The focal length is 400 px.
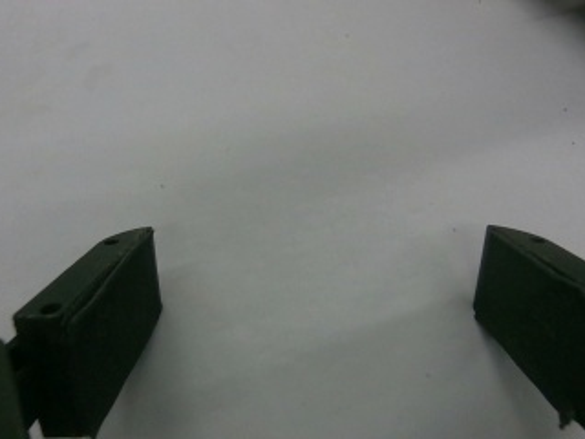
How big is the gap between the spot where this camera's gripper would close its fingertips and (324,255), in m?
0.006

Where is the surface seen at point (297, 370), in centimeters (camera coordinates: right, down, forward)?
(0.1, 3.9, 10.2)

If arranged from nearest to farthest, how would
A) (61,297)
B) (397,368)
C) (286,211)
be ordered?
(61,297) < (397,368) < (286,211)

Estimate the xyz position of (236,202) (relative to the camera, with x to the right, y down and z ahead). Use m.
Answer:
(-0.018, -0.006, 0.129)

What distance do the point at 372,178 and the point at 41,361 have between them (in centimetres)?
9.5

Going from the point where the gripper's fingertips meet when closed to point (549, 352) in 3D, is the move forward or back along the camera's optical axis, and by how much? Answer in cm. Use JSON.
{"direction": "back", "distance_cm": 4.1}

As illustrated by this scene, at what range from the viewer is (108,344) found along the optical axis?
2.89 inches

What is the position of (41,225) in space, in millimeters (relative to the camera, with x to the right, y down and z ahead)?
(-77, 2, 119)

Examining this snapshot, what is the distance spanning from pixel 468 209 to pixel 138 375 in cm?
10.0

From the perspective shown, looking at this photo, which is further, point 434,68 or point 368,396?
point 434,68

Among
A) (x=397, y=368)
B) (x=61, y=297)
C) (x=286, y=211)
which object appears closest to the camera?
(x=61, y=297)

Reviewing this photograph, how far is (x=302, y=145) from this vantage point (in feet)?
0.453

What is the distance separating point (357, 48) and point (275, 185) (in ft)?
0.261

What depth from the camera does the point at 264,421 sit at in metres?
0.096

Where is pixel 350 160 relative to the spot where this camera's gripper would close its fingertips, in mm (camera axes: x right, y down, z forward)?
(12, -28, 25)

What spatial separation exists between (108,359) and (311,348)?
0.167ft

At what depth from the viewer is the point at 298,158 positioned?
136 mm

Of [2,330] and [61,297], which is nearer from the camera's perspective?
[61,297]

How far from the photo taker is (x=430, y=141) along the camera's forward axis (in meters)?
0.144

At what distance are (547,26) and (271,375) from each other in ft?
0.641

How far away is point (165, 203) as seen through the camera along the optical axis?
12.3 cm

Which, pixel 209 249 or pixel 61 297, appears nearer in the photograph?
pixel 61 297

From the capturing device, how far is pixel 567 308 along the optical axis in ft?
0.223

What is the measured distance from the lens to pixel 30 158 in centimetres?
12.9

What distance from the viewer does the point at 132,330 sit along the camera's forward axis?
0.275ft

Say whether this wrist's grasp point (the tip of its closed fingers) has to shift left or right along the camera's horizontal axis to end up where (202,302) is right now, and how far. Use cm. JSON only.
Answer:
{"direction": "left", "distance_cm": 3.2}

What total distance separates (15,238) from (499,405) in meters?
0.133
